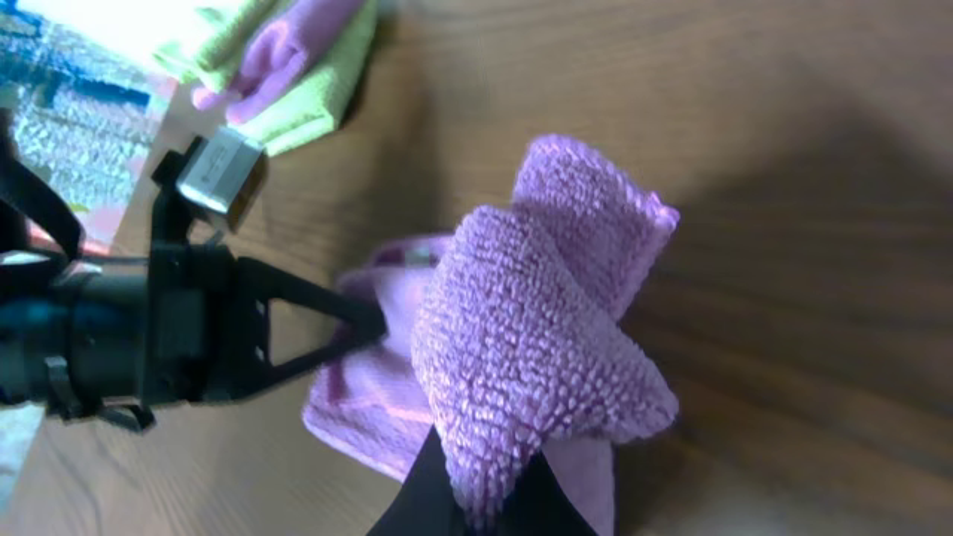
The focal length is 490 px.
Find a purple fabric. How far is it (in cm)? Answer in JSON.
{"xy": [295, 37], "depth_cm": 32.0}
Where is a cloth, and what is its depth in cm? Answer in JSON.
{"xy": [597, 224], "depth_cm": 10.1}
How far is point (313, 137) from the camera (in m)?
0.381
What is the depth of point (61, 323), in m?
0.189
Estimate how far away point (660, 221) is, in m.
0.102
